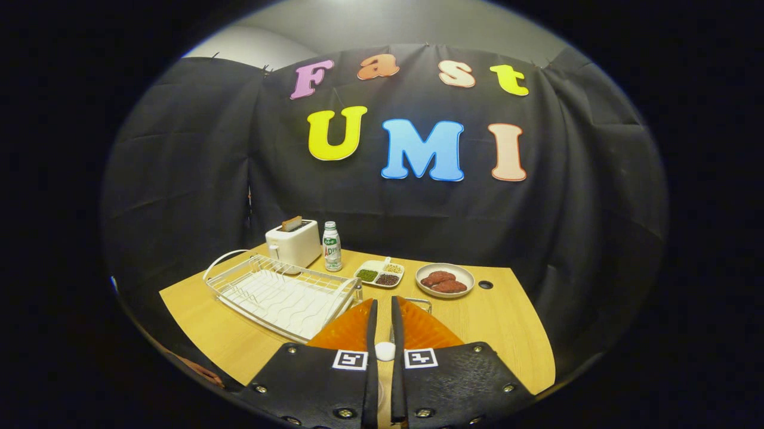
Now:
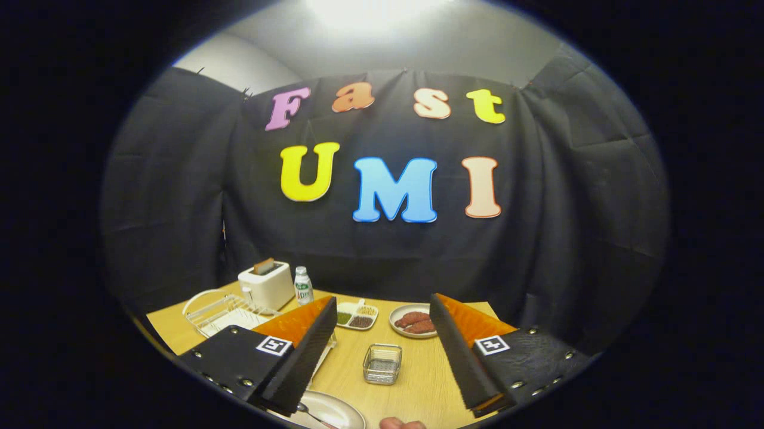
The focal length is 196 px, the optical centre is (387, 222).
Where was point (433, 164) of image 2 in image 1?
[460, 127]
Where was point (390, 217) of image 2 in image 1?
[418, 174]
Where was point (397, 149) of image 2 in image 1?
[424, 113]
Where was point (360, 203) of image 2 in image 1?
[389, 161]
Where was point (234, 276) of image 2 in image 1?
[261, 238]
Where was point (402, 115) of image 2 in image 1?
[428, 83]
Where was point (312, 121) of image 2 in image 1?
[338, 88]
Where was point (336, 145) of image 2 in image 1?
[364, 109]
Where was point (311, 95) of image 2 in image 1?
[335, 66]
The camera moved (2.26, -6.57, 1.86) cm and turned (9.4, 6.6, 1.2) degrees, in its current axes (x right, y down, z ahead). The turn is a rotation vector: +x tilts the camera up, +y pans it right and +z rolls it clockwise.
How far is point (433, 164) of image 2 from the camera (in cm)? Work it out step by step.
In image 1: (460, 127)
Lens distortion: too large to triangulate
Depth ≈ 77.4 cm
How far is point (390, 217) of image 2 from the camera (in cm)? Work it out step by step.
In image 1: (418, 174)
Lens distortion: too large to triangulate
Depth ≈ 79.5 cm
